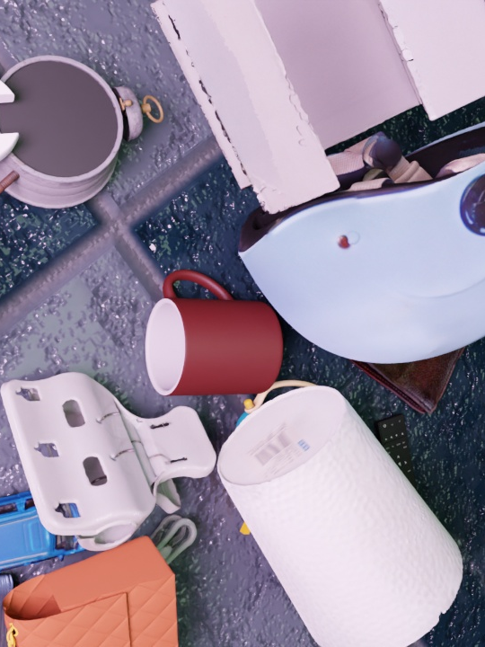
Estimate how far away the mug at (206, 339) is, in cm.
63.8
